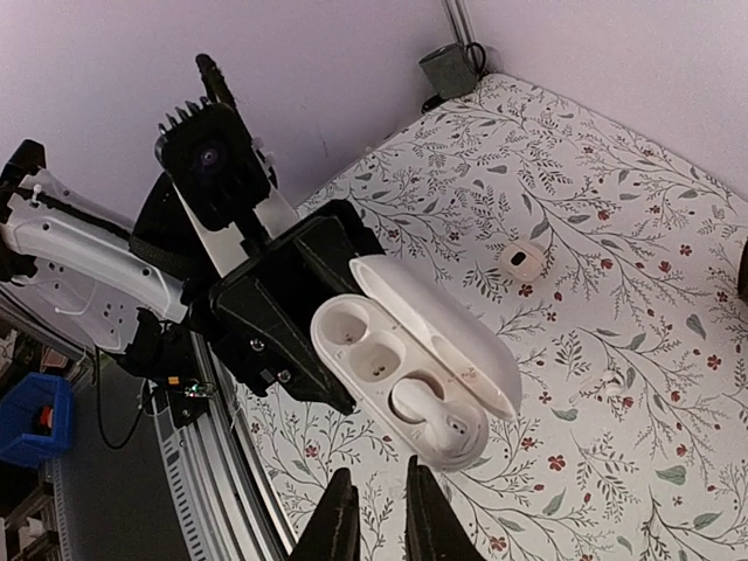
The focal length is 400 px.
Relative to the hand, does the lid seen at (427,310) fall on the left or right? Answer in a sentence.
Relative to my fingers, the lid seen at (427,310) is on my right.
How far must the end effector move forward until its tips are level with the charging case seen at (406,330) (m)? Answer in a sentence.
The fingertips would draw even with the charging case seen at (406,330) after a forward move of 0.035 metres.
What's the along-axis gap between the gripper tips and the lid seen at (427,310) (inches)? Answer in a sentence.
Projected onto the approach axis, the distance from the fingertips to the lid seen at (427,310) comes to 1.1 inches.
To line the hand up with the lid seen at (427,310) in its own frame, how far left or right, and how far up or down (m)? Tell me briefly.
Move 0.012 metres right and 0.035 metres up.
